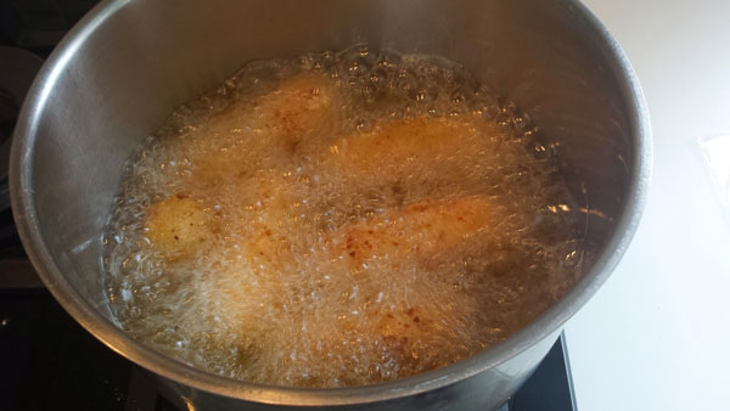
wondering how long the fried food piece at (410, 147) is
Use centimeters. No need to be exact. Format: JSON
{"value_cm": 8}
